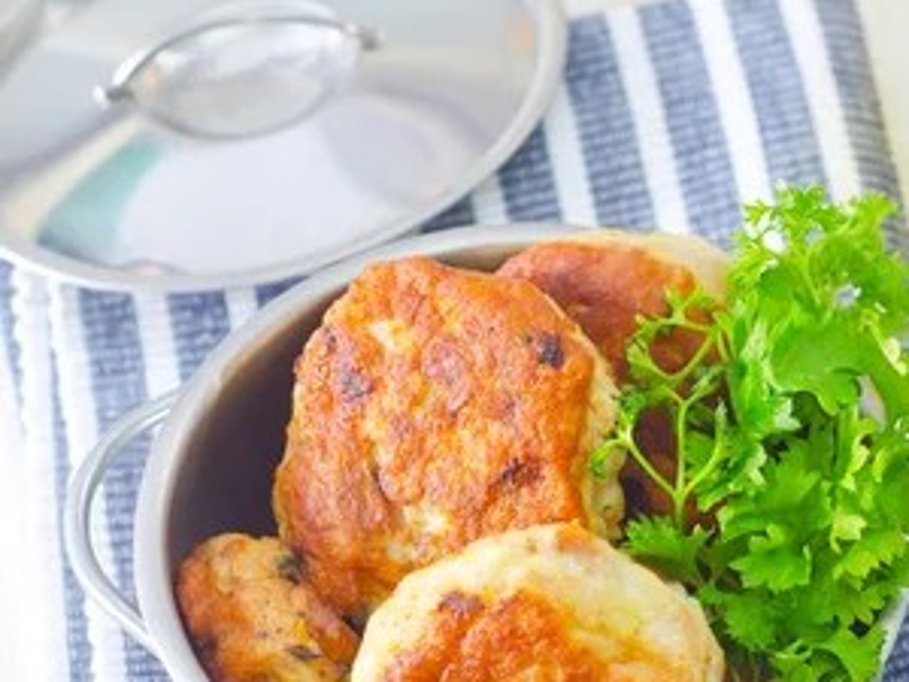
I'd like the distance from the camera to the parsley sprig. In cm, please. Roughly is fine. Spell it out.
seventy-eight centimetres
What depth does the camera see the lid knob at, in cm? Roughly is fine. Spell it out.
one hundred one centimetres
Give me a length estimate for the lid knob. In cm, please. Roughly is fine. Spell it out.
seven centimetres
